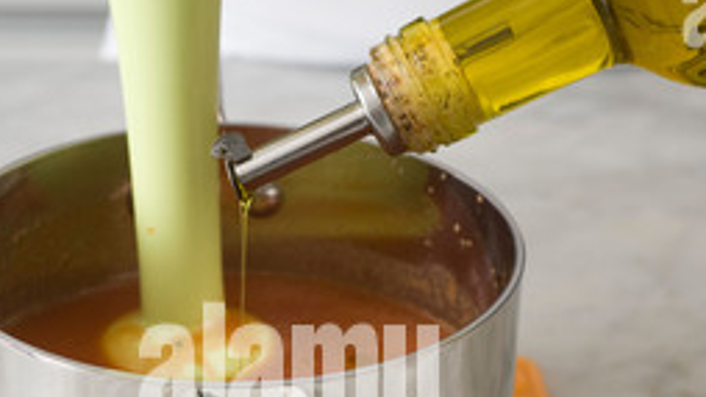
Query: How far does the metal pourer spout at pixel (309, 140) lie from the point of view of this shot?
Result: around 730 millimetres
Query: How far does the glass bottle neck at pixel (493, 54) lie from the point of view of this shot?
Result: around 708 millimetres
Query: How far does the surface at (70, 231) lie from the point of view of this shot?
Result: around 840 millimetres
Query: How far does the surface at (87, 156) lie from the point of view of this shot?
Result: around 828 millimetres
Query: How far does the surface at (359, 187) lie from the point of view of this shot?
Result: around 850 millimetres
